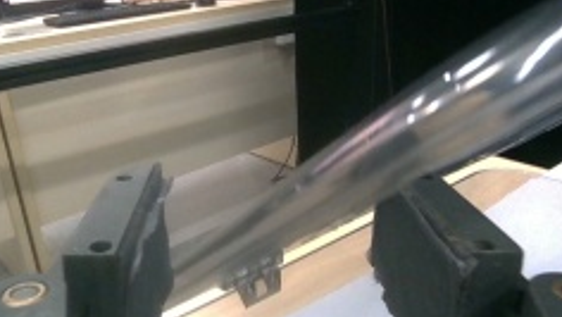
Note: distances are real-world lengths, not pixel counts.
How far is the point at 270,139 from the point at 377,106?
46.3cm

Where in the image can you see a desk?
(1, 53)

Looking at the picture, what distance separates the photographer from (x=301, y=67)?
4.367ft

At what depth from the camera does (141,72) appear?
1.415 metres

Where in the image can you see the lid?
[522,65]

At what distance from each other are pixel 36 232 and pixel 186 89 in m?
0.589

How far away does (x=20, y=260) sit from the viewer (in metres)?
1.352

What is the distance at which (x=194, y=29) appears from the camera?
3.581 feet

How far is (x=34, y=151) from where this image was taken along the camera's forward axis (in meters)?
1.268

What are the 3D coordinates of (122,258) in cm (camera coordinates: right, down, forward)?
(-2.3, 1.5, 7.4)

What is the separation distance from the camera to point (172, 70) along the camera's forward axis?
1.477 metres

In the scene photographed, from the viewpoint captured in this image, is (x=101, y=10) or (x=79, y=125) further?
(x=101, y=10)

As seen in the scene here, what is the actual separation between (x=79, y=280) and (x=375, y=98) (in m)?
1.419

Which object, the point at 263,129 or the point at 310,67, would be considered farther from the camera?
the point at 263,129

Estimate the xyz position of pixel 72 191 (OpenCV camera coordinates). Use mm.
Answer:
(-576, 92, 1371)

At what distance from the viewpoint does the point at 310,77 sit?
1355mm

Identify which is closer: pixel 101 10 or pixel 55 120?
pixel 55 120

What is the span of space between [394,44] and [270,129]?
1.843 ft

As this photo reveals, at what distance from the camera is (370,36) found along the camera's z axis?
4.511ft
